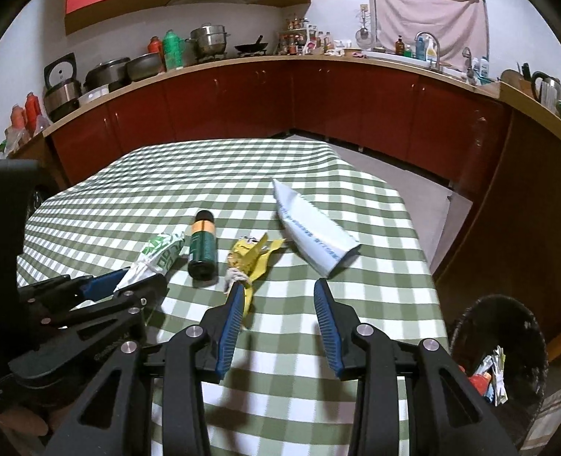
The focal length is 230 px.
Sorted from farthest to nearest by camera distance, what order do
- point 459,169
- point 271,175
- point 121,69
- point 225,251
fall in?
point 459,169 > point 121,69 > point 271,175 > point 225,251

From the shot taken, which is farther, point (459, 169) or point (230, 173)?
point (459, 169)

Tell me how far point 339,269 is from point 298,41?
230.0cm

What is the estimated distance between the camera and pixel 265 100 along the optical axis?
1.539 m

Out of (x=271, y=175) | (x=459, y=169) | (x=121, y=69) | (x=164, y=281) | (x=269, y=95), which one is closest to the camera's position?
(x=164, y=281)

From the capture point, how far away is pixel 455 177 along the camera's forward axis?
1186 millimetres

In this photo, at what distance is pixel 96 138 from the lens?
0.803 m

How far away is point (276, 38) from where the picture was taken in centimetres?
168.0

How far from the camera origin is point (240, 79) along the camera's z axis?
1289 mm

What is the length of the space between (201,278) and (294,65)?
1.915 metres

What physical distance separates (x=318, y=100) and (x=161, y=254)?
71.18 inches

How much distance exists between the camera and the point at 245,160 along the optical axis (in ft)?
1.202

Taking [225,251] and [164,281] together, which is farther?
[225,251]

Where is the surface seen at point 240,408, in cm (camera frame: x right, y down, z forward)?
(-2.3, 10.5, 9.9)

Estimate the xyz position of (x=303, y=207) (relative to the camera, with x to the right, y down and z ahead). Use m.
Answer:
(0.020, -0.017, 0.190)

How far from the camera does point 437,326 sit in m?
0.123

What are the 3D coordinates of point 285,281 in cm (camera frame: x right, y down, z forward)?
(0.4, 4.0, 16.8)

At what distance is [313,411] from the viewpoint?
9.4cm

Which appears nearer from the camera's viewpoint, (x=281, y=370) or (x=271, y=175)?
(x=281, y=370)

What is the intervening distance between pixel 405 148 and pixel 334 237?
1557 mm

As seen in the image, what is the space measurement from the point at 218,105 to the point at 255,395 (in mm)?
1526

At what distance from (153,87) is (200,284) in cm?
127.5

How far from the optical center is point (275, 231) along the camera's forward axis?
0.211 meters
